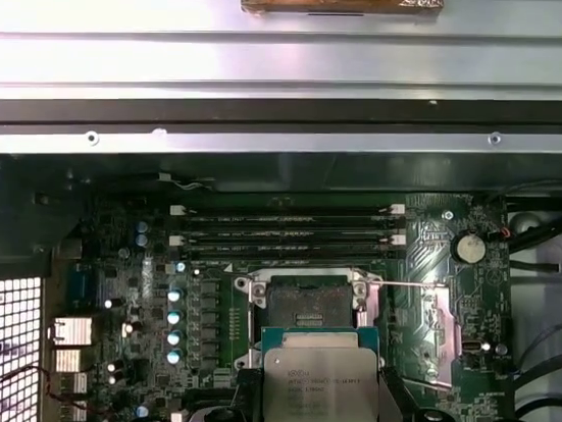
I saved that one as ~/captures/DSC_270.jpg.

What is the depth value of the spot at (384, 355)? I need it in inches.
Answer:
About 10.7 in.
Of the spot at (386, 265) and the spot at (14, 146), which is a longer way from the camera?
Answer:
The spot at (386, 265) is deeper.
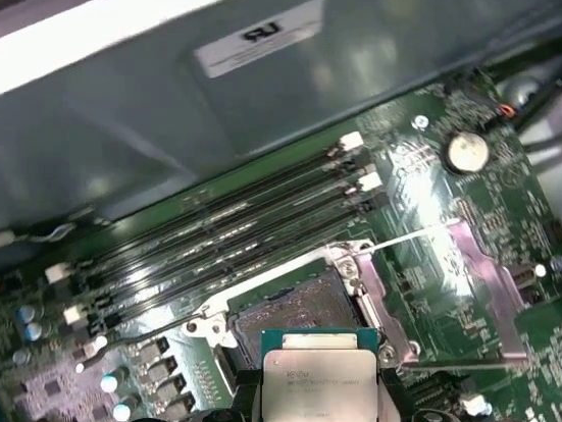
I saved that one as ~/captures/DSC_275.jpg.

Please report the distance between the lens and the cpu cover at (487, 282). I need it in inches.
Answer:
It's roughly 7.8 in from the lens.
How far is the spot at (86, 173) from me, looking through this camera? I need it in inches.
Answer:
Looks like 5.3 in.
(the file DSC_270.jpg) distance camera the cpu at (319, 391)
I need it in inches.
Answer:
5.9 in or so.
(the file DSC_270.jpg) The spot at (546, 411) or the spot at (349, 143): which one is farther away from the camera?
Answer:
The spot at (546, 411) is further away.
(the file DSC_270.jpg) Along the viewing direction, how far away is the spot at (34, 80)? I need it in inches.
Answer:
The depth is 12.5 in.
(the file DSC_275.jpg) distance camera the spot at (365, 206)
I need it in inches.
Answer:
The camera is 7.5 in from the spot at (365, 206).
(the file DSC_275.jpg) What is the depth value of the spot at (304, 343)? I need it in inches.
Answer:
6.0 in or so.
